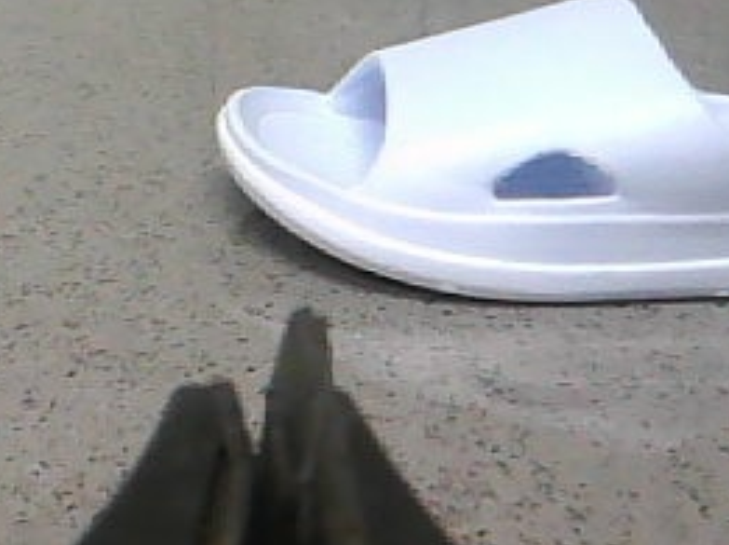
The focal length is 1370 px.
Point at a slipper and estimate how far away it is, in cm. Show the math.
Location: (532, 155)
Edge pixels: (646, 25), (654, 299)
Size in the image = √((654 − 646)² + (299 − 25)²) = 274 px
Physical size ≈ 7.4 cm
Depth = focal length × physical size ÷ size in the image = 1370 × 7.4 ÷ 274 = 37.0 cm
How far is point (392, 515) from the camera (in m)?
0.096
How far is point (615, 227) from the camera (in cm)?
34.5
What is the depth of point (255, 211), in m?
0.401
